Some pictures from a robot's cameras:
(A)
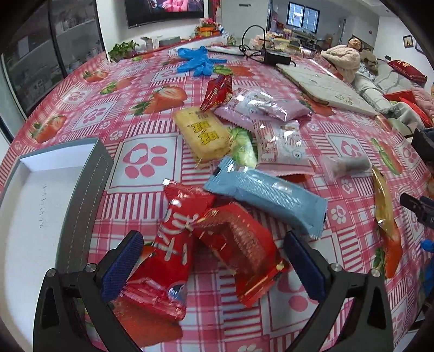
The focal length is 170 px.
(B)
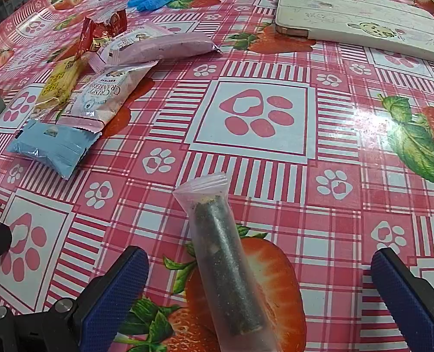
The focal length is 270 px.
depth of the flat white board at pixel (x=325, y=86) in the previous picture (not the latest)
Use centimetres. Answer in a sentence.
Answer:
From the look of it, the flat white board at pixel (x=325, y=86) in the previous picture (not the latest) is 25.3 cm from the camera.
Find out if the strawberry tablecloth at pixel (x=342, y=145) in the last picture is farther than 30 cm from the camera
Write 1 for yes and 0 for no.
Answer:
0
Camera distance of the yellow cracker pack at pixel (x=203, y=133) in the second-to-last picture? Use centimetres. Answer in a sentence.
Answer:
The camera is separated from the yellow cracker pack at pixel (x=203, y=133) in the second-to-last picture by 14.7 cm.
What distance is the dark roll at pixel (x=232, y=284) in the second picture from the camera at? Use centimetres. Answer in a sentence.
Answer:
The dark roll at pixel (x=232, y=284) in the second picture has a depth from the camera of 9.2 cm.
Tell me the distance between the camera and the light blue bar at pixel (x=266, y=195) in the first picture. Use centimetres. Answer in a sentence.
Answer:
The camera is separated from the light blue bar at pixel (x=266, y=195) in the first picture by 11.2 cm.
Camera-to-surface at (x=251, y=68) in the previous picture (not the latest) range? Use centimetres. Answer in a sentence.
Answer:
The surface at (x=251, y=68) in the previous picture (not the latest) is at a depth of 29.4 cm.
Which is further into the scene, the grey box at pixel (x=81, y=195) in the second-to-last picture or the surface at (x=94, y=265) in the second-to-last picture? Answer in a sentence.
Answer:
Of the grey box at pixel (x=81, y=195) in the second-to-last picture and the surface at (x=94, y=265) in the second-to-last picture, the more remote from the camera is the grey box at pixel (x=81, y=195) in the second-to-last picture.
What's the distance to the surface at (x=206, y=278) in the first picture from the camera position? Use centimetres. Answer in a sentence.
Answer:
From the look of it, the surface at (x=206, y=278) in the first picture is 9.6 cm from the camera.
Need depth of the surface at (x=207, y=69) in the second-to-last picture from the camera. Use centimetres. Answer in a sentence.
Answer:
The surface at (x=207, y=69) in the second-to-last picture is at a depth of 25.0 cm.
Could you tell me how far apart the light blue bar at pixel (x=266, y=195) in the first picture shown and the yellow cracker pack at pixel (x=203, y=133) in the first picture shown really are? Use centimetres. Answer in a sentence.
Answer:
The light blue bar at pixel (x=266, y=195) in the first picture shown and the yellow cracker pack at pixel (x=203, y=133) in the first picture shown sit about 7.9 cm from each other.
